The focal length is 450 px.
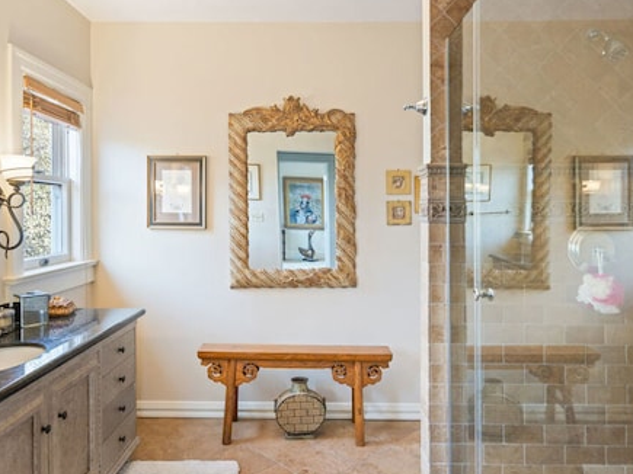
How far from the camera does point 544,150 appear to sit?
73.1 inches

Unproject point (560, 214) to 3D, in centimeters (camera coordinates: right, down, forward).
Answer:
(96, -8, 190)

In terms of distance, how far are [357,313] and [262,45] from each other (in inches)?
76.3

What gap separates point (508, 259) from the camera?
6.06 ft

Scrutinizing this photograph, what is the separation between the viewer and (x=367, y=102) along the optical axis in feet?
10.4

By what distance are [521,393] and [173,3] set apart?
2867mm

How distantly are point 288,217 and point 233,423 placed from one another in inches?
56.8

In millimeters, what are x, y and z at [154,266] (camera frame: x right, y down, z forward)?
(-1138, 210, 3081)

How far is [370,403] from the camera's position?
3.14 m

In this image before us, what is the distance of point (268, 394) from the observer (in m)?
3.11

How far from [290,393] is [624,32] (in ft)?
7.70

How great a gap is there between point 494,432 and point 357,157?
192 cm

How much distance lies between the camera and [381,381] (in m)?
3.16

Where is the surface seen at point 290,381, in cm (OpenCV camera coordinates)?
(-19, 101, 311)

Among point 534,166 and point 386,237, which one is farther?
point 386,237

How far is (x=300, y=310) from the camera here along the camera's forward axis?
3132 mm

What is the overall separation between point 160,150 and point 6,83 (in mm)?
1042

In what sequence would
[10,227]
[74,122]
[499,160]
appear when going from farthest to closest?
1. [74,122]
2. [10,227]
3. [499,160]

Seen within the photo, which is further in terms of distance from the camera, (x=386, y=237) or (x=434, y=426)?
(x=386, y=237)

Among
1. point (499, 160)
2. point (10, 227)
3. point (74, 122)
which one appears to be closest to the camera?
point (499, 160)

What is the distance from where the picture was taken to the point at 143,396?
10.1ft

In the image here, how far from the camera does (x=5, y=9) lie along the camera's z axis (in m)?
2.19

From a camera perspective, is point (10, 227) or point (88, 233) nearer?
point (10, 227)
